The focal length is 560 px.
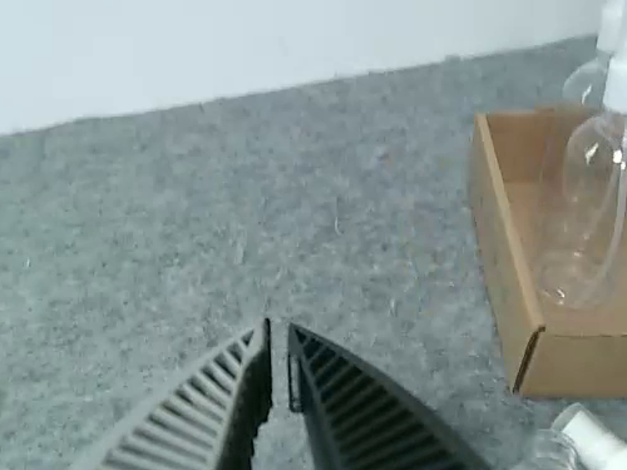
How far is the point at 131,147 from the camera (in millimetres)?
377

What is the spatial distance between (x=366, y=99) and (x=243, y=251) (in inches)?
6.22

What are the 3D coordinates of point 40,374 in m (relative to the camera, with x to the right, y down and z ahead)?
(-0.123, 0.063, 0.261)

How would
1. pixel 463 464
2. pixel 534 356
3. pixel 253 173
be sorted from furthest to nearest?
pixel 253 173
pixel 534 356
pixel 463 464

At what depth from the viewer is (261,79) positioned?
1.411ft

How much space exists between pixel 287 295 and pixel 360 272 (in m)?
0.038

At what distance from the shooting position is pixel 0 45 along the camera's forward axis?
0.393m

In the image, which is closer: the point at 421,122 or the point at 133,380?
the point at 133,380

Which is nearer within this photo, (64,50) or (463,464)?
(463,464)

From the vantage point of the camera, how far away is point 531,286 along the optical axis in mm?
216

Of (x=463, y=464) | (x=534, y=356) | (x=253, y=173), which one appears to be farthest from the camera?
(x=253, y=173)

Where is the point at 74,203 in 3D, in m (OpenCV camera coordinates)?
(-0.141, -0.019, 0.342)

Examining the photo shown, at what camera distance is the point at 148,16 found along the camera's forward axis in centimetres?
39.5

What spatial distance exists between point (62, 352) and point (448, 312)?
18.0 centimetres

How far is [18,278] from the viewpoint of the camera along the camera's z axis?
0.303 m

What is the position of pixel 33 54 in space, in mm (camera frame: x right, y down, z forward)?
(-192, -124, 399)

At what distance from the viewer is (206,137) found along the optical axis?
37.7cm

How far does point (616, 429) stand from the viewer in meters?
0.215

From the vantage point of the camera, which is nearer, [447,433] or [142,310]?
[447,433]

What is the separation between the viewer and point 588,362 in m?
0.206

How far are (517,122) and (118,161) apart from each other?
0.243 m

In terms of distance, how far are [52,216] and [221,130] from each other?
0.383ft

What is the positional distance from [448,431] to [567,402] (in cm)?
15.9
